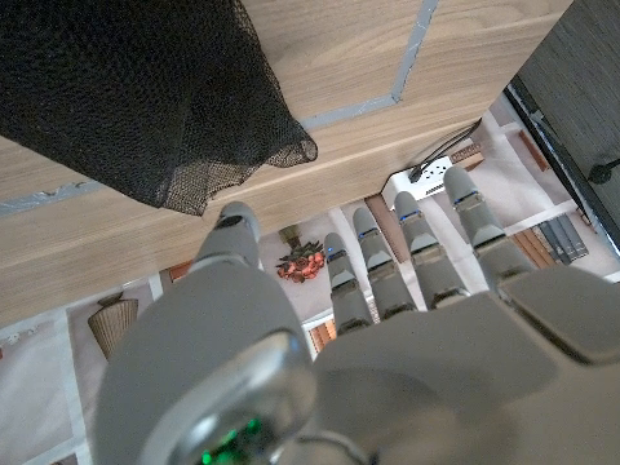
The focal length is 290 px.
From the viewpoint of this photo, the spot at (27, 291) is 17.7 inches away.
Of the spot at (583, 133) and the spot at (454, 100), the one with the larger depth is the spot at (583, 133).
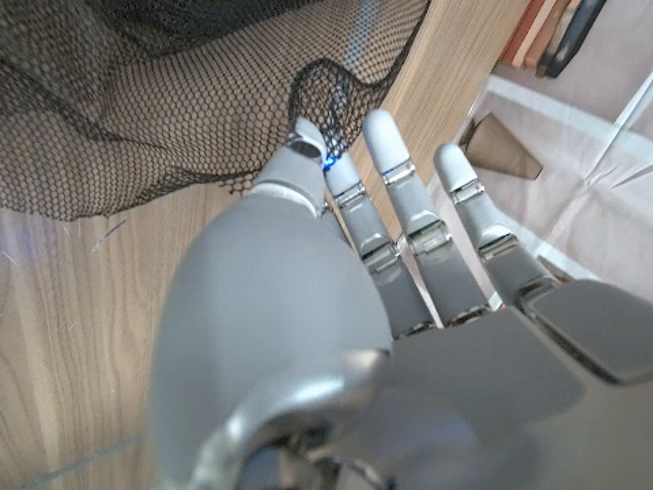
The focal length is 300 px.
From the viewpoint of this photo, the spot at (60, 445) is 16.6 inches away.
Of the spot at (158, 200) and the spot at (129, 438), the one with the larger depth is the spot at (129, 438).
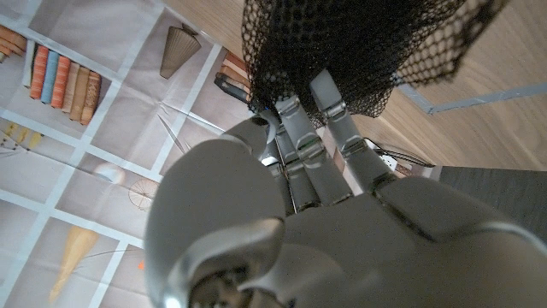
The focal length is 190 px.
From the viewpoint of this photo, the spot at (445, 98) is 12.3 inches away.
